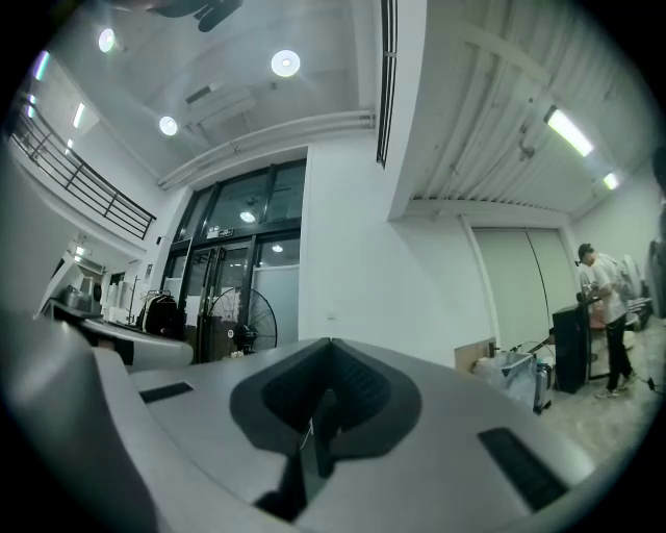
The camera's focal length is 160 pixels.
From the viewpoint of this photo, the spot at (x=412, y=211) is 6.2 feet away.
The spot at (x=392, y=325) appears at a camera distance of 5.0 feet.
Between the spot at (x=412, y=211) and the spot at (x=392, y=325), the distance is 4.7 feet.
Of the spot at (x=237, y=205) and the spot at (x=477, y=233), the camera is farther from the spot at (x=237, y=205).
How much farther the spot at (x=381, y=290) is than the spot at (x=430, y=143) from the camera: 2.1 feet.
